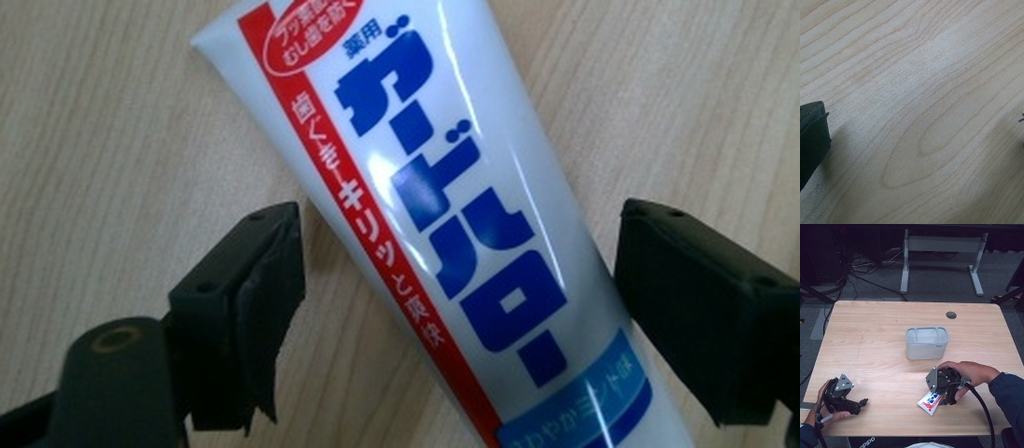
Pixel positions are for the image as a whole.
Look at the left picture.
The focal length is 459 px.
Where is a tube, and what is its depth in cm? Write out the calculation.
Position in the image: (438, 186)
Edges: (375, 287), (554, 158)
Size in the image = sqrt((554 - 375)^2 + (287 - 158)^2) = 221 px
Physical size ≈ 4.4 cm
Distance = focal length * physical size / size in the image = 459 * 4.4 / 221 = 9.1 cm
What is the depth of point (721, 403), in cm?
6.5
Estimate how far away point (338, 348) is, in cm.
11.6
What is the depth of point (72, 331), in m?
0.112
